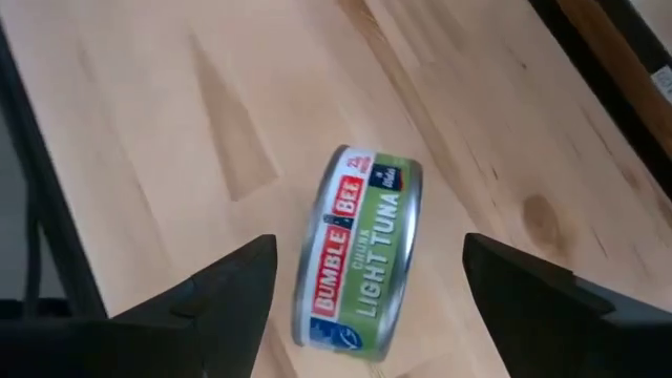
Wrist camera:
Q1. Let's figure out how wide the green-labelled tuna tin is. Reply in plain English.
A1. Approximately 36 mm.

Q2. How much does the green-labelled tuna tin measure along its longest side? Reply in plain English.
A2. 72 mm or so.

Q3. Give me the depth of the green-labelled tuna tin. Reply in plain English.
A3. Around 114 mm.

